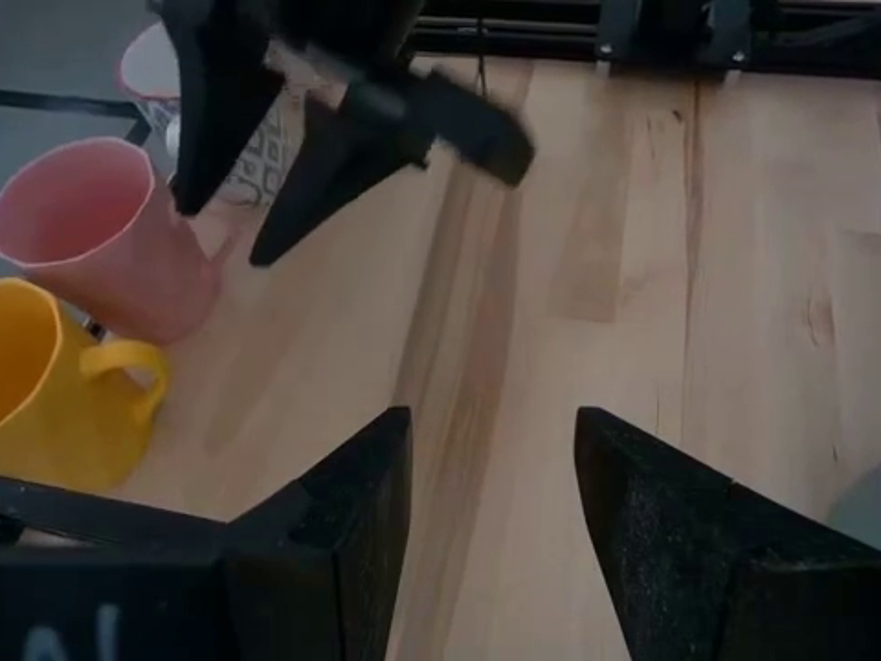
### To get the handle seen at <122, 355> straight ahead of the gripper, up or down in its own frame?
down

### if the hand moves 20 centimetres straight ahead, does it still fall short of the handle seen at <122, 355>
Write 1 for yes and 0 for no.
0

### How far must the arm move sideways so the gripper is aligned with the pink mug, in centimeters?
left: 22.4

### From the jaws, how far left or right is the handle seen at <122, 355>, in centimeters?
left: 16.3

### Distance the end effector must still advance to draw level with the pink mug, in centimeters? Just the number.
25.1

